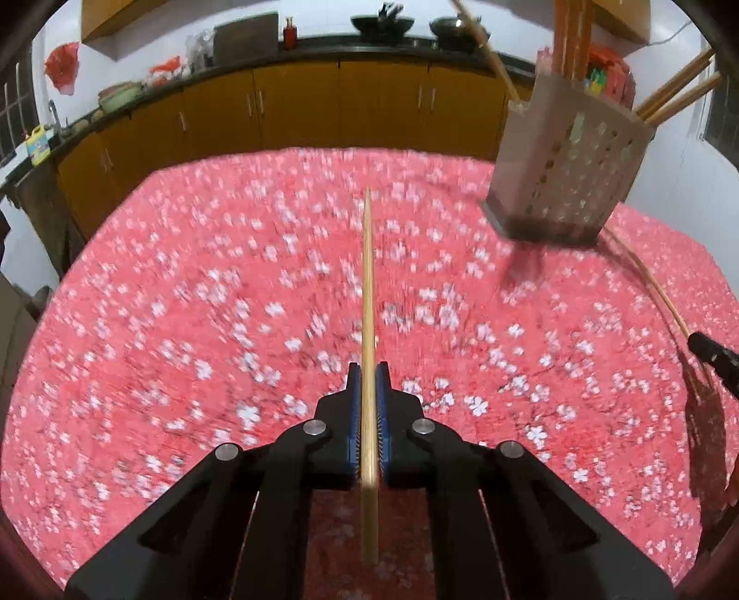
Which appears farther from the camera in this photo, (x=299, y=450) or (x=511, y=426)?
(x=511, y=426)

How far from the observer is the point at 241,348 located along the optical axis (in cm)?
14.5

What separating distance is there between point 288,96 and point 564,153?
4.089 ft

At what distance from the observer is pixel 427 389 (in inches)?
5.32

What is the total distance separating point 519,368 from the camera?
142 mm

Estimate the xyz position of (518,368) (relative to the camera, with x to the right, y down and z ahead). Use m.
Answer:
(0.085, 0.039, 0.142)

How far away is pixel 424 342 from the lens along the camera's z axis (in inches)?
6.01

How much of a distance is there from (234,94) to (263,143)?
302 mm

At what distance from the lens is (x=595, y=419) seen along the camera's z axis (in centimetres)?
11.7

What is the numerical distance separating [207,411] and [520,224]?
10.03 inches

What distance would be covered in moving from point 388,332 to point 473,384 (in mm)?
55

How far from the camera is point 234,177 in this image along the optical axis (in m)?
0.273

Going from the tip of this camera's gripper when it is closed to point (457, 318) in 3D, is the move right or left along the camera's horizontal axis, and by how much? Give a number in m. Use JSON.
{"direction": "right", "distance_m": 0.053}

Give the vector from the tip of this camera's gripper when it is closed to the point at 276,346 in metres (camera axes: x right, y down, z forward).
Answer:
(-0.049, -0.009, 0.017)

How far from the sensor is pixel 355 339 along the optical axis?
15.2cm

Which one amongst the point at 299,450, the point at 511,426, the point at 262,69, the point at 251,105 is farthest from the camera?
the point at 251,105

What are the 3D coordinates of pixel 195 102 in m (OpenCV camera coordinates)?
(-0.820, -0.933, 0.916)

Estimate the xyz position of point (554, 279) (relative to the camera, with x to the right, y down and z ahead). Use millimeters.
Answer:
(145, -16, 188)

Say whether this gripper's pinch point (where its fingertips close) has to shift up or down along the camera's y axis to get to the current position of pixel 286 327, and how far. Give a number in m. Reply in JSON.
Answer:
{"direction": "up", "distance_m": 0.019}

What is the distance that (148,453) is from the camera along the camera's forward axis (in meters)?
0.100

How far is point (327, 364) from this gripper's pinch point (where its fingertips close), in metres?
0.024

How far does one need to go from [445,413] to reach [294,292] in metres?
0.111

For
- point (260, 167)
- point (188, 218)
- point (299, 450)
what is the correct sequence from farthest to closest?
point (260, 167)
point (188, 218)
point (299, 450)

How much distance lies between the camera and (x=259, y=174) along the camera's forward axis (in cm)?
27.5

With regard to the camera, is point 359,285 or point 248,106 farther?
point 248,106

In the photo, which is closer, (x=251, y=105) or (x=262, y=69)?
(x=262, y=69)
